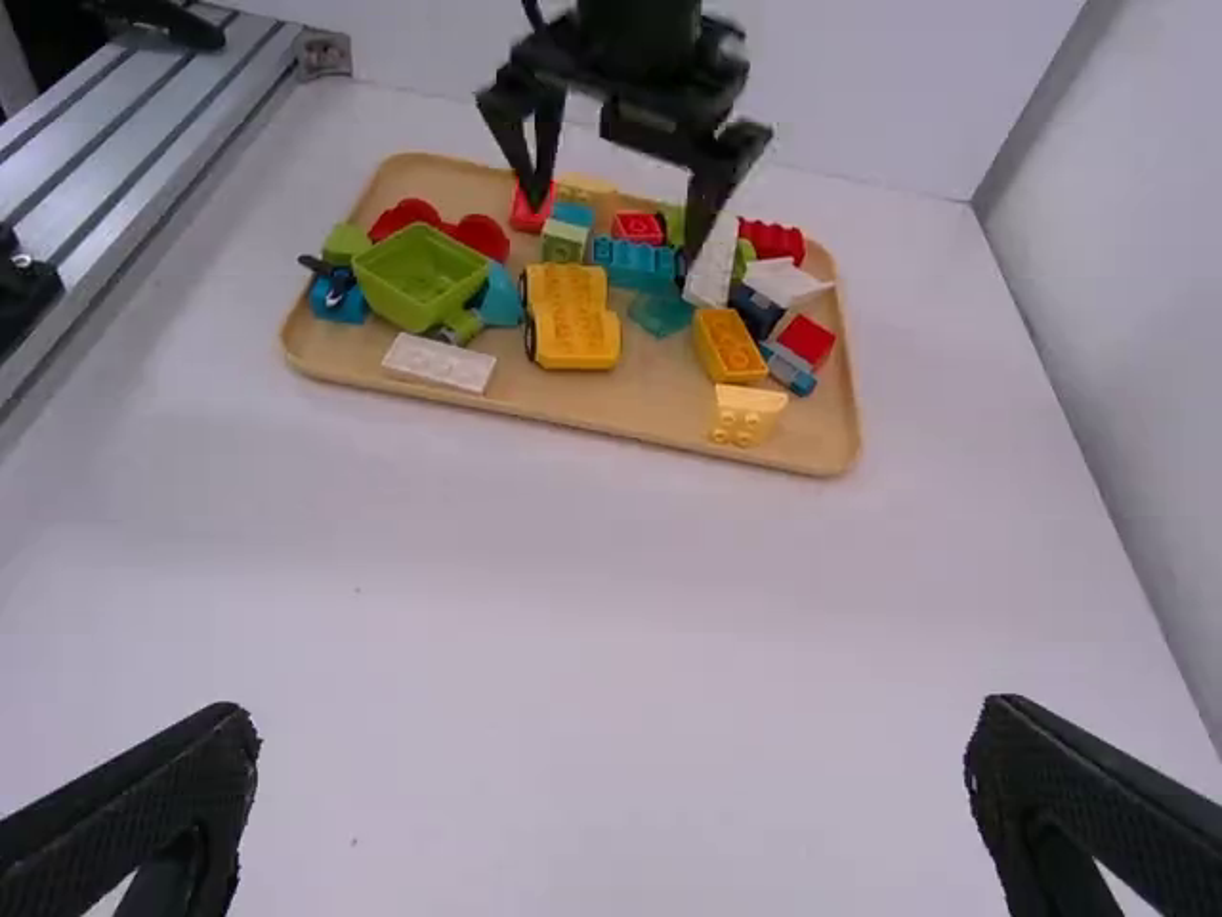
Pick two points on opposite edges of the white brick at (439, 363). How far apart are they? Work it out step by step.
Real size ≈ 6.5 cm
Edges: (388, 350), (489, 377)
Size in the image = √((489 − 388)² + (377 − 350)²) = 105 px
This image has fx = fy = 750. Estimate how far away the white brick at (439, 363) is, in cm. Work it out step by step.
Distance from the camera = focal length × real size / size in the image = 750 × 6.5 / 105 = 46.4 cm
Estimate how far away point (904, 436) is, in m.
0.524
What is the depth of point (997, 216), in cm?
76.0
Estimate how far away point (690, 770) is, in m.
0.350
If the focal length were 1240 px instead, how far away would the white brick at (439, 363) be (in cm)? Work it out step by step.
Distance from the camera = focal length × real size / size in the image = 1240 × 6.5 / 105 = 76.8 cm
